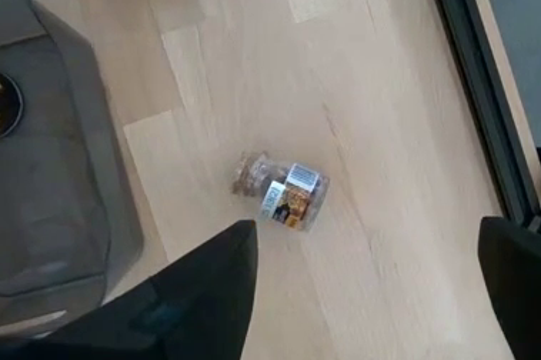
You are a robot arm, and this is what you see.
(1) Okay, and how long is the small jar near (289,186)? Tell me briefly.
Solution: The true length of the small jar near (289,186), not its pixel size, is 5.8 cm.
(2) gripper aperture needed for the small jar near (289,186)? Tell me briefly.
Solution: Edge to edge, the small jar near (289,186) spans 3.7 cm.
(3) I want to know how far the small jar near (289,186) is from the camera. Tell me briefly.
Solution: From the viewpoint of this photo, the small jar near (289,186) is 29.7 cm away.
